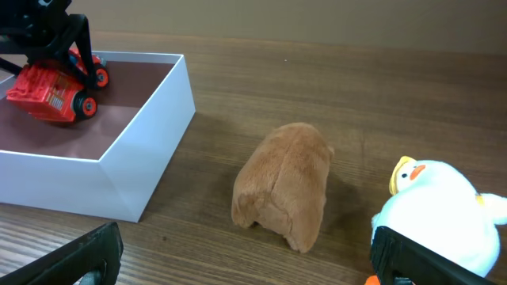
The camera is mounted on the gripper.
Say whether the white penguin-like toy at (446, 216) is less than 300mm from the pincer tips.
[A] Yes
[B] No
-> A
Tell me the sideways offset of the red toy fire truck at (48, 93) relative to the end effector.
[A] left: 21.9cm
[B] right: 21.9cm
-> A
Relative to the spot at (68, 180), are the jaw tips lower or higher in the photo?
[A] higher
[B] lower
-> B
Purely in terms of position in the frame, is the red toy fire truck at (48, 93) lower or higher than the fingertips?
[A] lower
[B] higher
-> B
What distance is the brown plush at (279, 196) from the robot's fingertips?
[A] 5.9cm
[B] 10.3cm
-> B
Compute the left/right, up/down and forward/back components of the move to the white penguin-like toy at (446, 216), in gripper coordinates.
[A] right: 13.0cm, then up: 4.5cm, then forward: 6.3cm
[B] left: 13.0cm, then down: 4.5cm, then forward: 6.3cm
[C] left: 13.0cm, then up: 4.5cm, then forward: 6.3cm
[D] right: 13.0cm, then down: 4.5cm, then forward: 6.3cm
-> D
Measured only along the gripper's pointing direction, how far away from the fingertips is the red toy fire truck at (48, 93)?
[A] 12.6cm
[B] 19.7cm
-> B
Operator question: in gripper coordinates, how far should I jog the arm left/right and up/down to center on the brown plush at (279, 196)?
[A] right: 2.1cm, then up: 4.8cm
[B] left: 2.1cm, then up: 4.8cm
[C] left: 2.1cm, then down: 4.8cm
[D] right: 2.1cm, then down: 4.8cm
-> D
